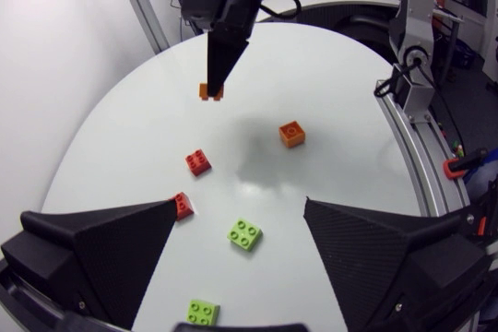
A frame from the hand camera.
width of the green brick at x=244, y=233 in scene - 1.4 in.
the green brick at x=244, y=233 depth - 9.5 in.
